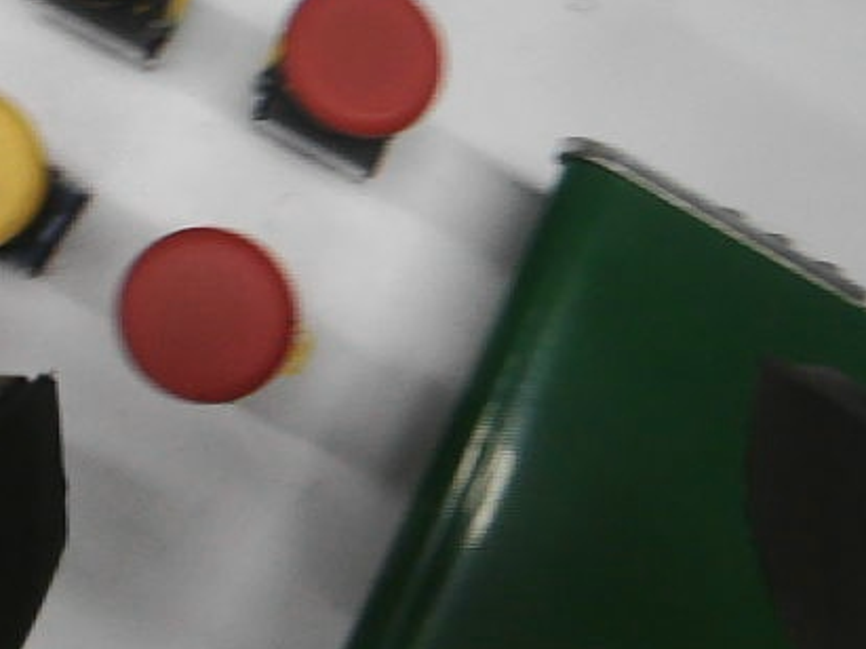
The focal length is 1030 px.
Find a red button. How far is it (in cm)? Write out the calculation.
Pixel: (207, 302)
Opposite edges: (121, 315), (296, 315)
Apparent span = 296 - 121 = 175 px
Real span ≈ 3.6 cm
Distance from the camera = focal length · real span / apparent span = 1030 · 3.6 / 175 = 21.2 cm
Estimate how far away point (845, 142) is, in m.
0.339
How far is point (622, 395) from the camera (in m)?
0.242
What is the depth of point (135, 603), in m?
0.278
